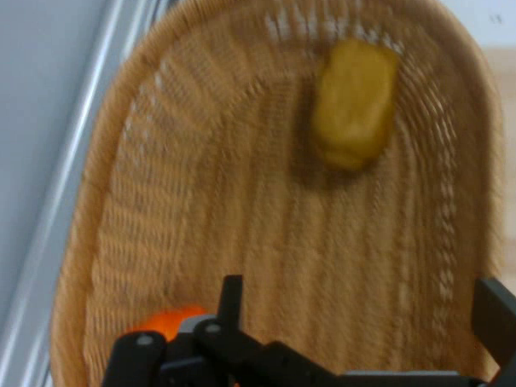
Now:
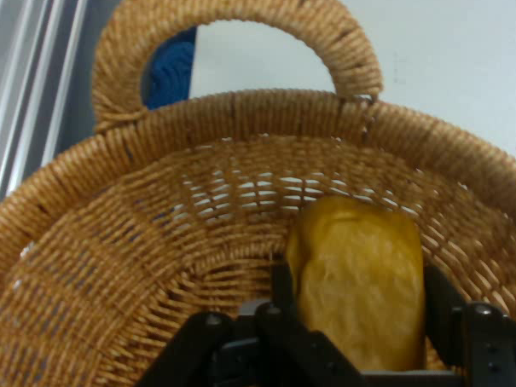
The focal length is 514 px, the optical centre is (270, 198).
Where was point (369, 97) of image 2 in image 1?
out of view
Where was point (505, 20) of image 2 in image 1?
out of view
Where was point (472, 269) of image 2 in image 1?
[427, 87]
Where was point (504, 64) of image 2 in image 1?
out of view
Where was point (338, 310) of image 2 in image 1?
[336, 90]
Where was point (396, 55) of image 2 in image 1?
out of view
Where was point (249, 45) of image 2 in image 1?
out of view
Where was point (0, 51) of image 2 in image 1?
out of view
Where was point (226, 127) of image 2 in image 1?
out of view
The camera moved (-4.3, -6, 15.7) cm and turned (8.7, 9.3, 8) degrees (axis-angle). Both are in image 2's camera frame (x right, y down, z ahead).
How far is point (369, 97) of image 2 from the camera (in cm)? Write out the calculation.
Match in image 1: out of view, so can't triangulate
Depth ≈ 19.0 cm
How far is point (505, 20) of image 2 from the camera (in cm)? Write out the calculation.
Match in image 1: out of view, so can't triangulate
Depth ≈ 29.3 cm
